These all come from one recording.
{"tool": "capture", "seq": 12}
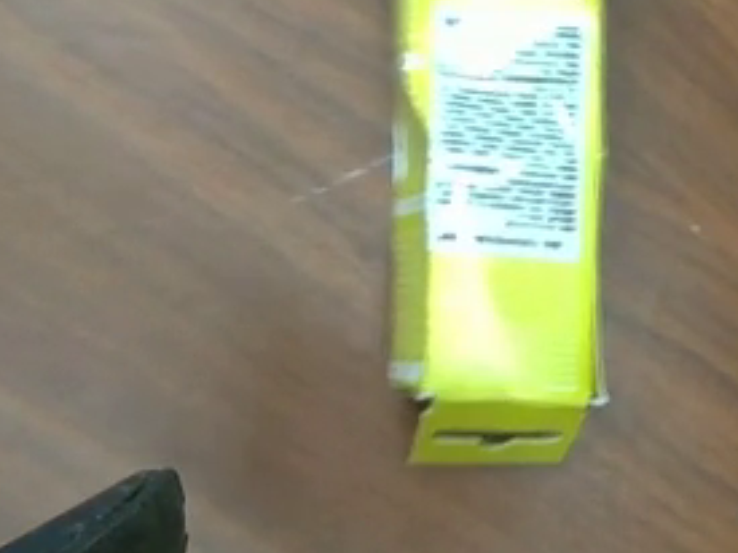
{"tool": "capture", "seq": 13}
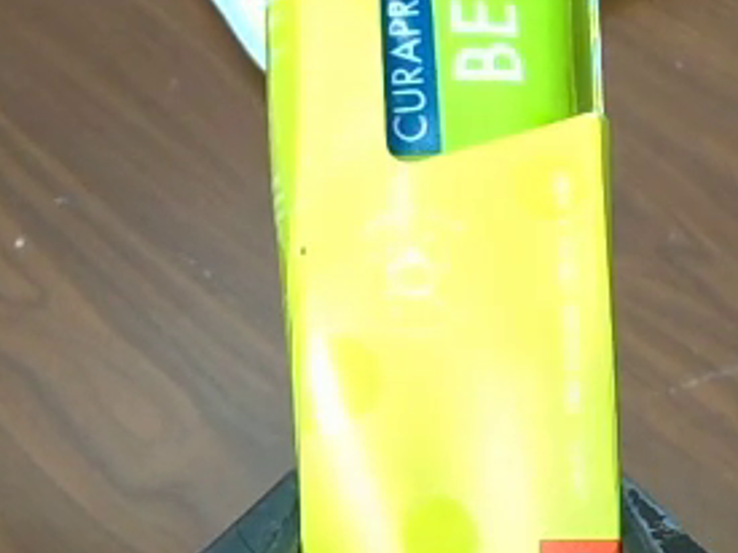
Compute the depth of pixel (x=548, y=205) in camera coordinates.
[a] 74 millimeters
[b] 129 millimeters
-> [b] 129 millimeters
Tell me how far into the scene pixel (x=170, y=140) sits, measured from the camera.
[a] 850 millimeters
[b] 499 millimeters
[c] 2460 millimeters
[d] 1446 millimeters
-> [b] 499 millimeters
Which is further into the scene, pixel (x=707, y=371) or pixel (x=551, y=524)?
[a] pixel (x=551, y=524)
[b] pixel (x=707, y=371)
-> [b] pixel (x=707, y=371)
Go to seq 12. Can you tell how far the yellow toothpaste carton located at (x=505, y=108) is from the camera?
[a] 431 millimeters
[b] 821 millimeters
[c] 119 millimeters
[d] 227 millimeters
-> [d] 227 millimeters
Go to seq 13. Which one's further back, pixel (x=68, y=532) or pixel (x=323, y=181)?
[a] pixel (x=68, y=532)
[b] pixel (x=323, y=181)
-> [a] pixel (x=68, y=532)
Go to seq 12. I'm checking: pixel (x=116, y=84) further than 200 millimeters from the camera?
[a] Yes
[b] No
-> [a] Yes
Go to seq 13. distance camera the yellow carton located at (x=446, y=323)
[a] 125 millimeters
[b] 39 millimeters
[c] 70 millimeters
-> [a] 125 millimeters
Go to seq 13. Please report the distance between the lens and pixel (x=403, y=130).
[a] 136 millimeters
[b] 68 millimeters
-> [a] 136 millimeters
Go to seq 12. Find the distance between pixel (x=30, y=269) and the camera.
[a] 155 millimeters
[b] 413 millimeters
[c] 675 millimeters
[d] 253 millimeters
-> [d] 253 millimeters
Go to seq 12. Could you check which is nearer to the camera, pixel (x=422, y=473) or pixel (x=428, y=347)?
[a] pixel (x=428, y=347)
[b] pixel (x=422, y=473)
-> [a] pixel (x=428, y=347)
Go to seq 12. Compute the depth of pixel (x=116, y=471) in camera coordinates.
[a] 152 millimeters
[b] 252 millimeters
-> [b] 252 millimeters
